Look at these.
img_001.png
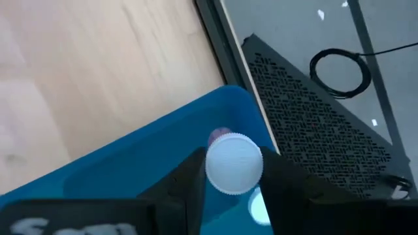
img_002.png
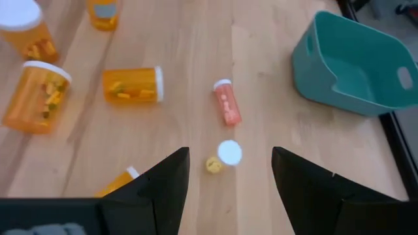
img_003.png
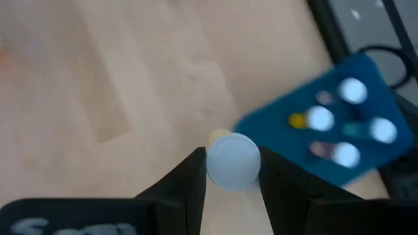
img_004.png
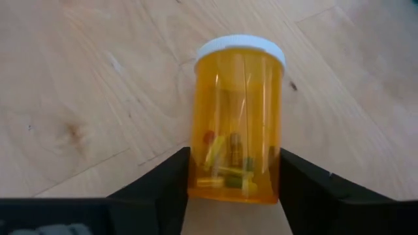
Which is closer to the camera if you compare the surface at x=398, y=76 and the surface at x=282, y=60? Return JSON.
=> {"answer": "surface at x=282, y=60"}
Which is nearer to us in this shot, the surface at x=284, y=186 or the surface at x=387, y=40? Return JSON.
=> {"answer": "surface at x=284, y=186"}
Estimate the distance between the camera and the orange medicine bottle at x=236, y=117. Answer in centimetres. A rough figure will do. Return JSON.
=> {"answer_cm": 9}
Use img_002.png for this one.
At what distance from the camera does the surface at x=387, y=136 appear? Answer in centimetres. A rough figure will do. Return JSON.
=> {"answer_cm": 38}
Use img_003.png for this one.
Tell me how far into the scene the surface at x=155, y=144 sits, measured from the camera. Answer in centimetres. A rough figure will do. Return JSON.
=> {"answer_cm": 28}
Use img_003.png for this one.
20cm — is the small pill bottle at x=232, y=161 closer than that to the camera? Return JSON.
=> {"answer": true}
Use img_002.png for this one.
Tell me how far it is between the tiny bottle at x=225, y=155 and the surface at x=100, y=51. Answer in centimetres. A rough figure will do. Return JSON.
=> {"answer_cm": 23}
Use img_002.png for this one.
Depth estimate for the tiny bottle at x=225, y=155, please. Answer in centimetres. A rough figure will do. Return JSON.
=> {"answer_cm": 21}
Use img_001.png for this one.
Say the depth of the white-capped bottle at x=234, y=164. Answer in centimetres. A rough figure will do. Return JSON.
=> {"answer_cm": 9}
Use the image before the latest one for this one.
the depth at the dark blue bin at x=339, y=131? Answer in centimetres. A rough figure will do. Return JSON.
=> {"answer_cm": 31}
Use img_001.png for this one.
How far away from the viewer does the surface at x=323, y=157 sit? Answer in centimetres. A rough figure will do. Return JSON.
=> {"answer_cm": 54}
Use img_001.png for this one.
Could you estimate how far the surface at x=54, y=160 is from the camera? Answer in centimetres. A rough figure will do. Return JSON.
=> {"answer_cm": 19}
